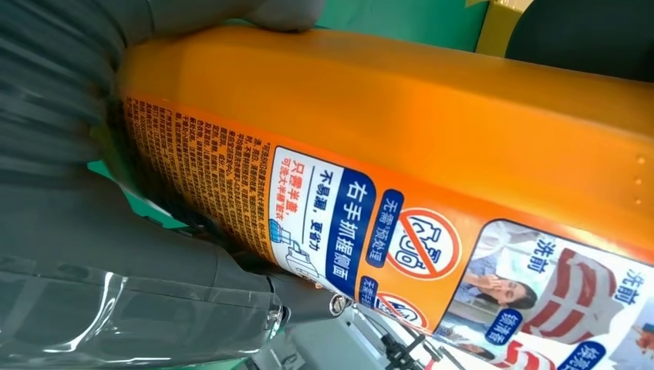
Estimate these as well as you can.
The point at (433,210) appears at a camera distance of 0.069 meters.
